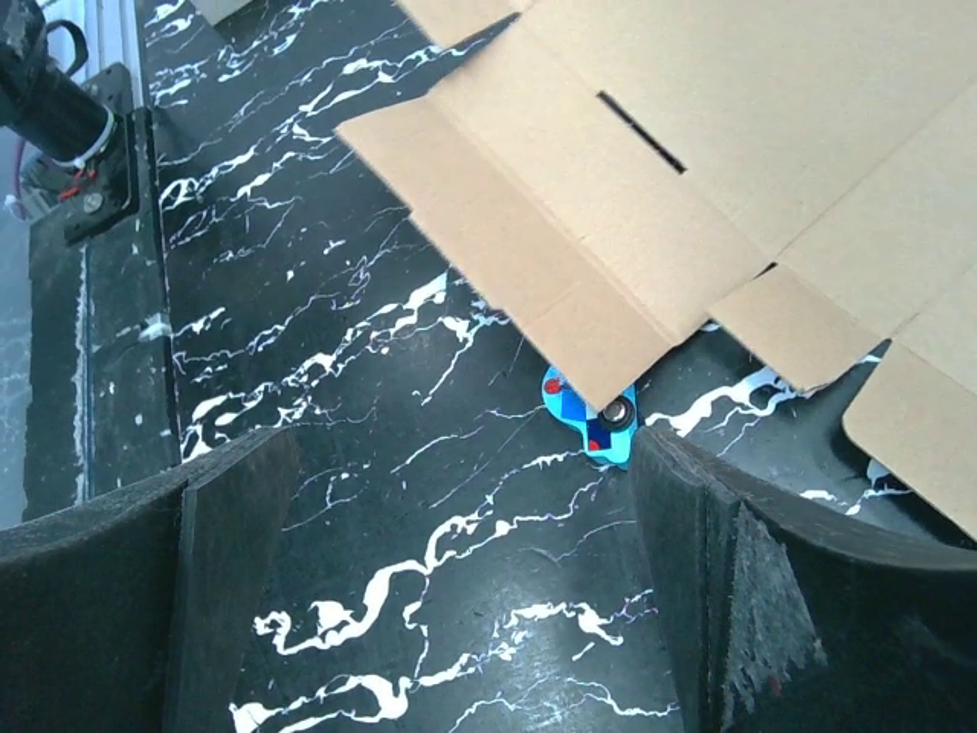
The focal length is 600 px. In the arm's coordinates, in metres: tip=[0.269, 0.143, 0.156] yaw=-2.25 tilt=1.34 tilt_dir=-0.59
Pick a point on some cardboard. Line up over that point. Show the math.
Cardboard: pixel (615, 168)
Going straight down, the gripper lands at: (568, 537)
Error right in the picture ≈ 0.043 m
Error up in the picture ≈ 0.170 m
Picture right, in the arm's axes = (cos(yaw), sin(yaw)) = (cos(-2.25), sin(-2.25)) = (-0.628, -0.778)
Picture up, in the arm's axes = (-sin(yaw), cos(yaw)) = (0.778, -0.628)
Move = error right × picture right + error up × picture up = 0.043 × (-0.628, -0.778) + 0.170 × (0.778, -0.628) = (0.105, -0.140) m
Target = tip + move = (0.269, 0.143) + (0.105, -0.140) = (0.374, 0.003) m
Distance to move = √(0.105² + (-0.140)²) = 0.175 m
Lined up to begin with (within 0.02 m)? 0.175 ≥ 0.02, so no
